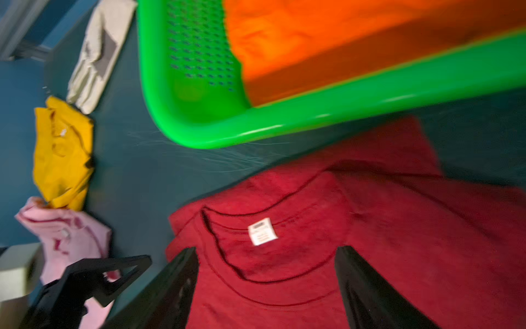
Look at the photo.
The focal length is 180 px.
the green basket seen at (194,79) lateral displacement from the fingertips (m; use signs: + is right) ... -0.062
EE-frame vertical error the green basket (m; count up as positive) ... +0.073
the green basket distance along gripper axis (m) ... 0.114
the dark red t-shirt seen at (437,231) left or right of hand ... right
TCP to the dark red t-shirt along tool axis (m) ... 0.032
